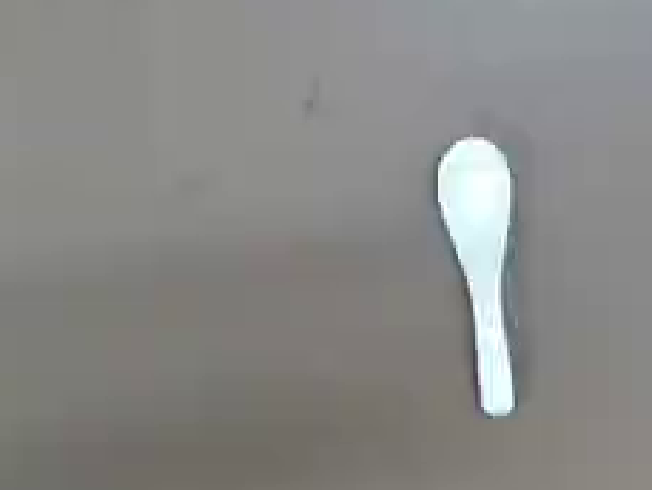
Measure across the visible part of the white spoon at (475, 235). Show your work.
Actual span ≈ 14.1 cm
Opposite edges: (474, 138), (478, 402)
Span in pixels = √((478 - 474)² + (402 - 138)²) = 264 px
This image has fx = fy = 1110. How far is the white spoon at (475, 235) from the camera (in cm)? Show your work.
Distance = focal length × actual span / span in pixels = 1110 × 14.1 / 264 = 59.3 cm
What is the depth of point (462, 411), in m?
0.593
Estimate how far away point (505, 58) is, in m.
0.558
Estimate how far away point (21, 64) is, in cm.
56.2
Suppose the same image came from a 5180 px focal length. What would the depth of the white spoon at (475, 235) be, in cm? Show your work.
Distance = focal length × actual span / span in pixels = 5180 × 14.1 / 264 = 276.7 cm
